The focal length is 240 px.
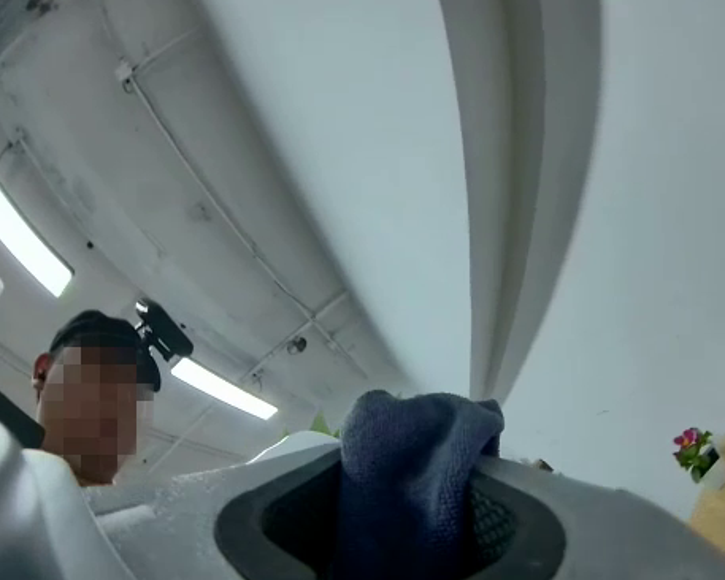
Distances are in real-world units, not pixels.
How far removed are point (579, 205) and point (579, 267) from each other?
0.471 ft

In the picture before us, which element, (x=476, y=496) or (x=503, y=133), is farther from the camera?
(x=503, y=133)

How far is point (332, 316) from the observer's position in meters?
2.461

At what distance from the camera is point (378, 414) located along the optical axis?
89mm

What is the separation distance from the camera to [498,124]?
0.345 metres

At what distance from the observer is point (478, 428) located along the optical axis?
0.079 meters

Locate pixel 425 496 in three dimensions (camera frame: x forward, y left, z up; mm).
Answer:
(69, -22, -79)

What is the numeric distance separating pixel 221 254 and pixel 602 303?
87.23 inches

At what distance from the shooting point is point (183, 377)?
1591 millimetres

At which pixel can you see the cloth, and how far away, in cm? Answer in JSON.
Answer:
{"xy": [408, 507], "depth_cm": 7.1}

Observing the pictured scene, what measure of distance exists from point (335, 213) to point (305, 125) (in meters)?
0.418

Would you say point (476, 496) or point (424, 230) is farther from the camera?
point (424, 230)

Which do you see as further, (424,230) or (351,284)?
(351,284)

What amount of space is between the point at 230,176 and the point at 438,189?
154.8 cm

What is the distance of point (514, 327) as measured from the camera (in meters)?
0.729

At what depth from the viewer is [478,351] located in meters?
0.828

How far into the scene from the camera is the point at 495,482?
0.056m

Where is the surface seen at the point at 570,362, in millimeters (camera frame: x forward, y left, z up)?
(550, -638, -204)
